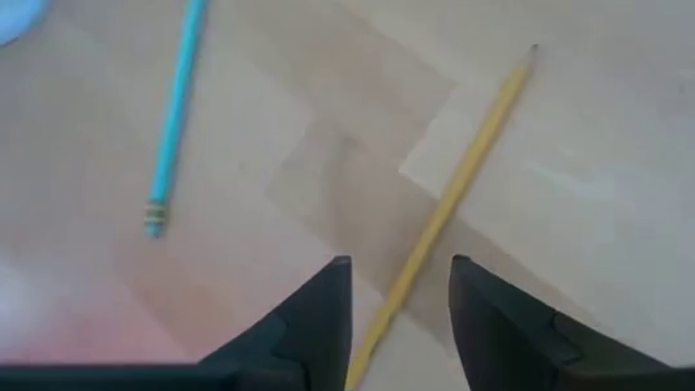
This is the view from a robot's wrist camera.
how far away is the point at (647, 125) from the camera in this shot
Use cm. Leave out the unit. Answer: 15.7
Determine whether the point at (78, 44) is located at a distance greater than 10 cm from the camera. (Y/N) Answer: Y.
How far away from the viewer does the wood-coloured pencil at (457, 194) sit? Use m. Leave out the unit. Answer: 0.178
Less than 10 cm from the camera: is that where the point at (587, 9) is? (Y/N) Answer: N.
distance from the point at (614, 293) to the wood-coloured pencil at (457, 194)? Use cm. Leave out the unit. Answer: 7.0
